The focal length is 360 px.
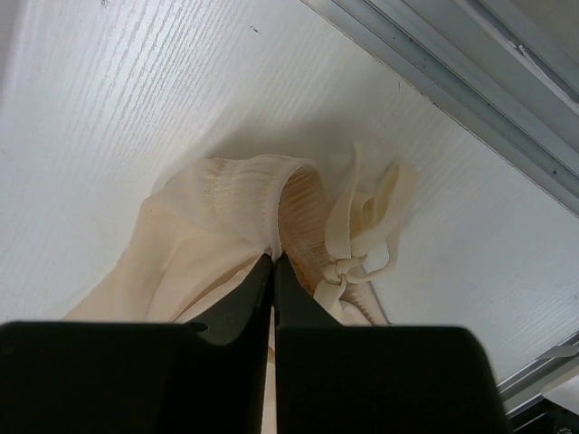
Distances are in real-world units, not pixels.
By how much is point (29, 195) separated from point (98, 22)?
0.368 ft

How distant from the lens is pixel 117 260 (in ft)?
0.77

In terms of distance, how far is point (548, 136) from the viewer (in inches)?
8.57

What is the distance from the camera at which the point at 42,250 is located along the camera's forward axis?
231 mm

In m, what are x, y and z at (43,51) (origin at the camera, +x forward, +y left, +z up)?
(0.173, 0.121, 0.084)

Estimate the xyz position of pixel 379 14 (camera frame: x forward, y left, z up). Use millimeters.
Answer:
(179, -46, 106)

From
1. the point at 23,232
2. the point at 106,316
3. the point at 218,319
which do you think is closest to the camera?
the point at 218,319

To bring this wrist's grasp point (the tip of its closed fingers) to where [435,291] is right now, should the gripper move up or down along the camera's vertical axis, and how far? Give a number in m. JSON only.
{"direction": "down", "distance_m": 0.033}

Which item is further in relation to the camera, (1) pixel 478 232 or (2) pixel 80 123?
(1) pixel 478 232

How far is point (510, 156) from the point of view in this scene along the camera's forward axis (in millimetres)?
209

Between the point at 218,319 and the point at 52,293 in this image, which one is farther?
the point at 52,293

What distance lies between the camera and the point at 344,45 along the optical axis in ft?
0.57

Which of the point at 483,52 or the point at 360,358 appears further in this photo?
the point at 483,52

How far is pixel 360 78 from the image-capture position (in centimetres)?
18.1

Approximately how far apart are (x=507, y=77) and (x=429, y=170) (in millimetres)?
68

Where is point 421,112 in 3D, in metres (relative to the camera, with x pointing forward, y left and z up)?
(0.190, -0.071, 0.059)

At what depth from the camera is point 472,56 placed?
19.2cm

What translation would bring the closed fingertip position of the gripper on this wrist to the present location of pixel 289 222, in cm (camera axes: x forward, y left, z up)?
(3.2, -0.6, 1.6)

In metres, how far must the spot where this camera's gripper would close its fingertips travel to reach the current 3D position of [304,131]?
0.08

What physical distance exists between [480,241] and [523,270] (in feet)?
0.14

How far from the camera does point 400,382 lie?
0.100 feet

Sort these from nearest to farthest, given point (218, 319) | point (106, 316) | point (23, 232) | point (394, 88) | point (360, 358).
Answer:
1. point (360, 358)
2. point (218, 319)
3. point (394, 88)
4. point (23, 232)
5. point (106, 316)

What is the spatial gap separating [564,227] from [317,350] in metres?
0.26

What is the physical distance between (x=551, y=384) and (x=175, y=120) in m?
0.37

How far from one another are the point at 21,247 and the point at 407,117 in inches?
9.98

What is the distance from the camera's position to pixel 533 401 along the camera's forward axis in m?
0.32

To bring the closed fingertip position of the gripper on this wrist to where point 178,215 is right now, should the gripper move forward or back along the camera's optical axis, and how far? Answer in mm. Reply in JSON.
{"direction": "forward", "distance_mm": 49}
